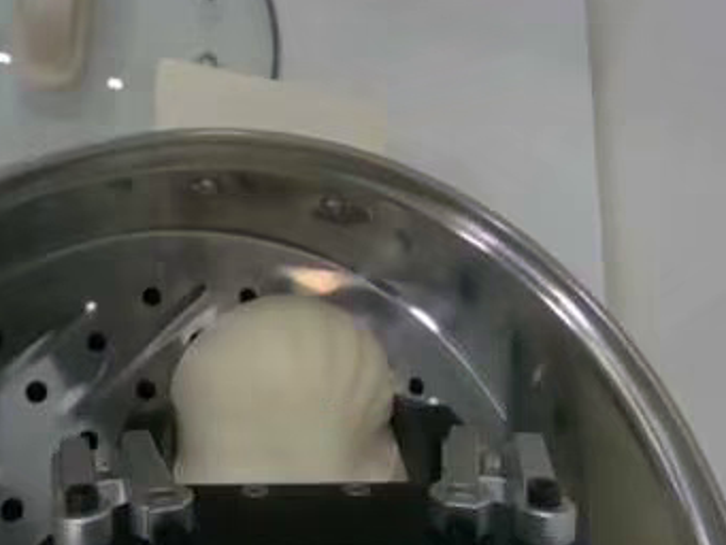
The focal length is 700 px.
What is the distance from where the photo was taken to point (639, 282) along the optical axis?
1.723 ft

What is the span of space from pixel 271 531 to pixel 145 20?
36.7cm

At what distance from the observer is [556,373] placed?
0.25 metres

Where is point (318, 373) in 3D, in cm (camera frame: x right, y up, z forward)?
(-1.5, -3.2, 22.4)

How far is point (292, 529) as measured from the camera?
0.490 feet

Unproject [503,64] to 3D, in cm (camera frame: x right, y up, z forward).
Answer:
(10.3, 15.5, 54.1)

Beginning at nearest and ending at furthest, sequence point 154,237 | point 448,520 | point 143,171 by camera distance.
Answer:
point 448,520
point 143,171
point 154,237

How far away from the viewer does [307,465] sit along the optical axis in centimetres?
21.3

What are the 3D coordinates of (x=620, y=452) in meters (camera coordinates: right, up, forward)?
(0.082, -0.058, 0.242)

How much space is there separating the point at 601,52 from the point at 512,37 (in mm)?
83

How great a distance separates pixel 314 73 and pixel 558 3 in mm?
236

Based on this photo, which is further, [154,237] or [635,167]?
[635,167]

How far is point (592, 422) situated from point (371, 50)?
1.068 ft

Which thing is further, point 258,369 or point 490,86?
point 490,86

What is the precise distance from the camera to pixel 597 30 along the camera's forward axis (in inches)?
23.34

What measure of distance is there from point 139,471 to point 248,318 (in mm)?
77

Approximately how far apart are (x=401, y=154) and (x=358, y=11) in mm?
109

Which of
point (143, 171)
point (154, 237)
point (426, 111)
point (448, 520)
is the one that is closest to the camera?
point (448, 520)

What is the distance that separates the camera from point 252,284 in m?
0.26

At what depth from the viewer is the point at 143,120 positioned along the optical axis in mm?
402

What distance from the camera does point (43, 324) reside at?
0.22 meters

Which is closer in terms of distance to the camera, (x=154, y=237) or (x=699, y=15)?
(x=154, y=237)

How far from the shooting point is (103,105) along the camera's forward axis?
1.296 ft
